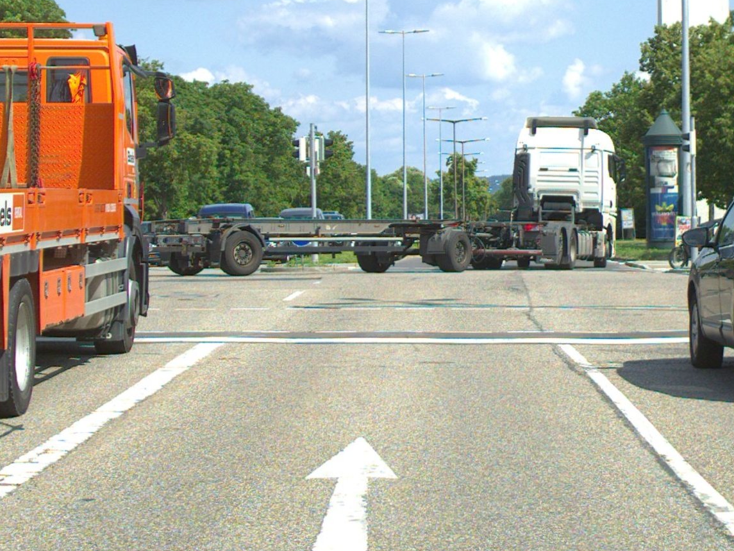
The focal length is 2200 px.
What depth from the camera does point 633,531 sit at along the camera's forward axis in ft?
32.0

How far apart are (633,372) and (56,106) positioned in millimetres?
5679

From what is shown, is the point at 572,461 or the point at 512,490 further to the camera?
the point at 572,461

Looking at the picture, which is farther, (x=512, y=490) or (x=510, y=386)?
(x=510, y=386)

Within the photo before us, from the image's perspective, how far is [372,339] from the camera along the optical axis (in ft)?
72.5

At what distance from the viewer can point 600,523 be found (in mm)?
9980

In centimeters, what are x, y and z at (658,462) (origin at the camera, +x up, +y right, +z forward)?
(-103, 163, 1225)

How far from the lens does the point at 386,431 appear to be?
45.4ft

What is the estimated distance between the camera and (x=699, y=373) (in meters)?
18.1

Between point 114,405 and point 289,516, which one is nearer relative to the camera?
point 289,516

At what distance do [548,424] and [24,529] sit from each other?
5014mm

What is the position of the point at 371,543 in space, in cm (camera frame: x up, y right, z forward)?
(-114, 2, 942)

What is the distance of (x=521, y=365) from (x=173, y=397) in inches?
146

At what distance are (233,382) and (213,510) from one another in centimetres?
700

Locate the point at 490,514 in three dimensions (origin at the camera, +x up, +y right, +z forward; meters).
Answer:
(-1.12, 0.58, 10.37)

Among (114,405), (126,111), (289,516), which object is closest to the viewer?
(289,516)

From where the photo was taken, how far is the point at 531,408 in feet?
49.6

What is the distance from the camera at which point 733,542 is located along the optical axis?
943cm

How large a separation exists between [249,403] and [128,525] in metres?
5.74

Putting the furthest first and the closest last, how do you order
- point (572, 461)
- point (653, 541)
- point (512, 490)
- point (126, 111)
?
point (126, 111)
point (572, 461)
point (512, 490)
point (653, 541)

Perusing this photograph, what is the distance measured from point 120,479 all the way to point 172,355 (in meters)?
8.51

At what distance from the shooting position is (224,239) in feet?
141

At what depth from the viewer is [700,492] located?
1100 centimetres
